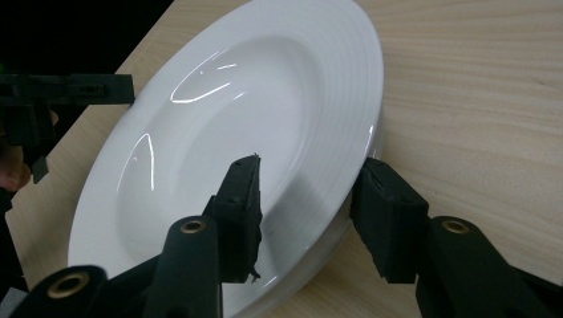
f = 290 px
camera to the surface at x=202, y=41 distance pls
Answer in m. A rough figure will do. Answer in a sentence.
Along the camera's viewing axis, the surface at x=202, y=41 is 0.23 meters out.
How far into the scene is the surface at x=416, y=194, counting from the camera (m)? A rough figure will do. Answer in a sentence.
The surface at x=416, y=194 has a depth from the camera of 0.07 meters.
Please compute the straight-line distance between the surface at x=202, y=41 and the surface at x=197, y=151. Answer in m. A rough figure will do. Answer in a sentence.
The Euclidean distance from the surface at x=202, y=41 to the surface at x=197, y=151 measures 0.09 meters.
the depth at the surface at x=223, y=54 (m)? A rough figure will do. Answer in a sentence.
The z-distance from the camera to the surface at x=223, y=54 is 0.21 meters.
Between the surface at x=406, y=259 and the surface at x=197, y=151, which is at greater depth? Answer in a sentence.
Of the surface at x=406, y=259 and the surface at x=197, y=151, the one with the larger depth is the surface at x=197, y=151.
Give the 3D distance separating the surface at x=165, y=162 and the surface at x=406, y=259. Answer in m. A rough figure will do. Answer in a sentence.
The Euclidean distance from the surface at x=165, y=162 to the surface at x=406, y=259 measures 0.19 meters.
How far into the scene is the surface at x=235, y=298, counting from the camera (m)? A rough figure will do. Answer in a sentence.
Relative to the camera, the surface at x=235, y=298 sits at a depth of 0.09 meters.
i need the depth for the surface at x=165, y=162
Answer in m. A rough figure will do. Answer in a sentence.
Measured from the camera, the surface at x=165, y=162 is 0.22 meters away.
